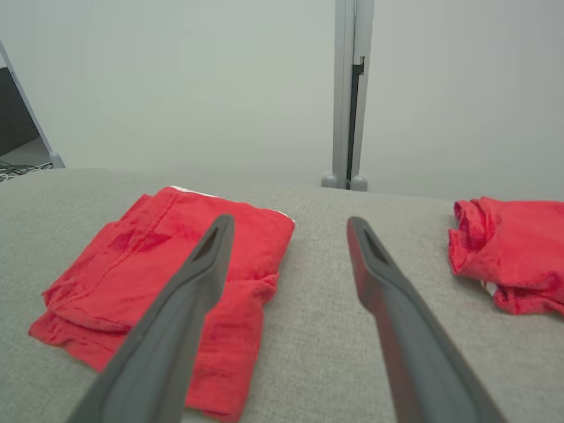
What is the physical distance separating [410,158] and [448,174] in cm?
8.8

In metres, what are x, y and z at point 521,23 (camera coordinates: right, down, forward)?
(0.393, -0.309, 0.434)

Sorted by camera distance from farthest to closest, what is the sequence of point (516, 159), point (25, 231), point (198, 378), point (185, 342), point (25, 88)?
point (25, 88), point (516, 159), point (25, 231), point (198, 378), point (185, 342)

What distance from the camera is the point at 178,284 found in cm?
7.7

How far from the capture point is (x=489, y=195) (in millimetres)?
601

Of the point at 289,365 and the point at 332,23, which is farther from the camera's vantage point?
the point at 332,23

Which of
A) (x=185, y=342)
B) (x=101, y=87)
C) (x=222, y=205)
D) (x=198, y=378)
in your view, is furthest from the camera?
(x=101, y=87)

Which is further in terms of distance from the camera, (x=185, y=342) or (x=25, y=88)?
(x=25, y=88)

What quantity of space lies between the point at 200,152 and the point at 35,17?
1.763ft

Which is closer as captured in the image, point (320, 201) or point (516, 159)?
point (320, 201)

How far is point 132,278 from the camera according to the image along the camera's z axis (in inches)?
8.26

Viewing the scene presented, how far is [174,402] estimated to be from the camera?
0.197 ft

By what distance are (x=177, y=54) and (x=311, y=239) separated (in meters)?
0.589

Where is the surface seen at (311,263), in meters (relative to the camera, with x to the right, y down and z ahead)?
(0.028, 0.048, 0.270)

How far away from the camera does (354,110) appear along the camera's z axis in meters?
0.609

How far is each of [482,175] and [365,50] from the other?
35.5 cm

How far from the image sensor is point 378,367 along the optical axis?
18.7 centimetres

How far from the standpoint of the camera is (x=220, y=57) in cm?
62.4

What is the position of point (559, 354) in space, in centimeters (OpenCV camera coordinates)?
(19.0, 9.8, 18.2)

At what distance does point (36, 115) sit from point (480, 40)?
4.003ft

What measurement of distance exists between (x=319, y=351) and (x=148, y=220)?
0.578ft

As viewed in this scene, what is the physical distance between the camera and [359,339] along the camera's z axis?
0.204 metres

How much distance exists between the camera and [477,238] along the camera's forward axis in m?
0.242
